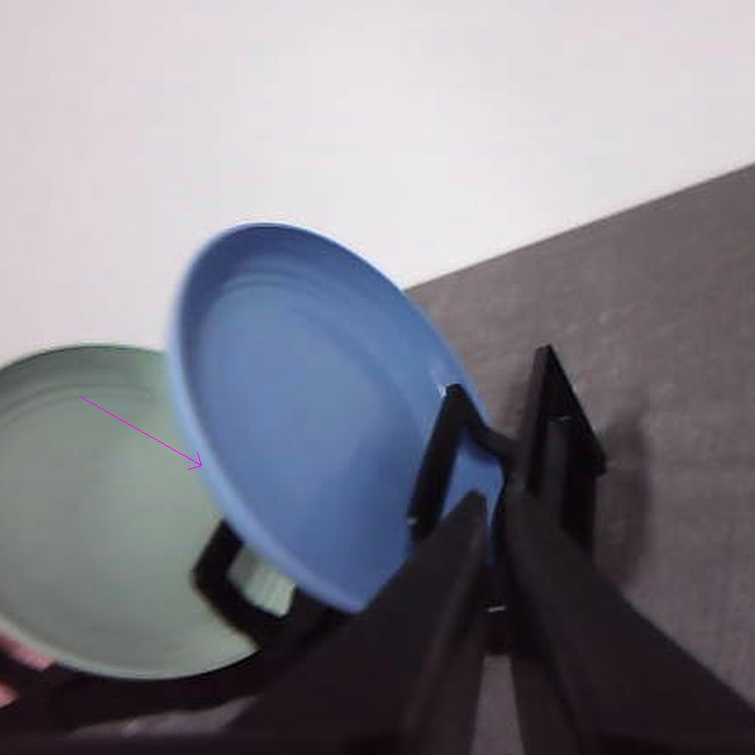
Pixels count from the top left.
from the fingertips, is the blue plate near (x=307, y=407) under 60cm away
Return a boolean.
True
